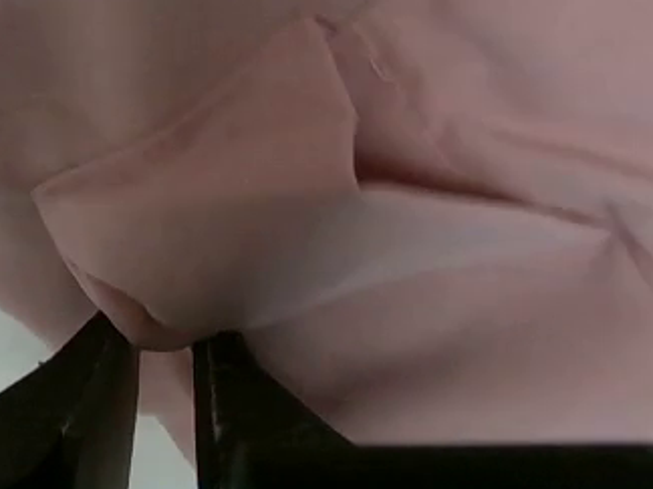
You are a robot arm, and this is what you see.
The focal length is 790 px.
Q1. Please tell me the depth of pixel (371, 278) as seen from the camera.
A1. Approximately 5.7 in.

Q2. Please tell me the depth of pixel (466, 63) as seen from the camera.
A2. Approximately 5.2 in.

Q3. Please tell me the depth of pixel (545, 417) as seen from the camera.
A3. Approximately 6.9 in.

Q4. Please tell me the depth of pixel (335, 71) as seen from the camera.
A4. Approximately 4.9 in.

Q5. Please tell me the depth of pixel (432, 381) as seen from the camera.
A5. Approximately 6.4 in.

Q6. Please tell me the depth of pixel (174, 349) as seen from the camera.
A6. Approximately 5.5 in.

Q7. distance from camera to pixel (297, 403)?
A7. Approximately 3.8 in.

